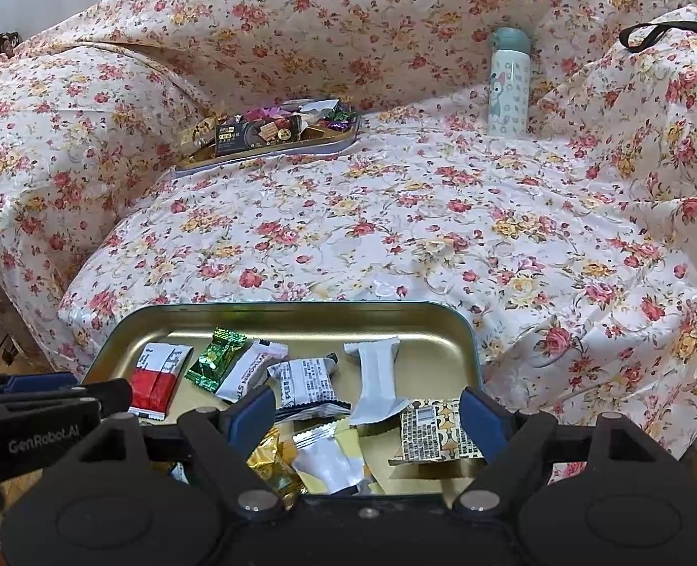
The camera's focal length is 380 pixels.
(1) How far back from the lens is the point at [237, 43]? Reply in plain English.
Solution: The scene depth at the point at [237, 43] is 55.2cm.
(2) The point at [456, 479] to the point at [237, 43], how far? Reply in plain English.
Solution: The distance of the point at [456, 479] from the point at [237, 43] is about 69.9cm.
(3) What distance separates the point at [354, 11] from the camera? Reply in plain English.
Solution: The point at [354, 11] lies at roughly 49.6cm from the camera.
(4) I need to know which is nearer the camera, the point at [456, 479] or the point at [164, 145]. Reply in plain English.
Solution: Looking at the point at [456, 479] and the point at [164, 145], the camera sits closer to the point at [456, 479].
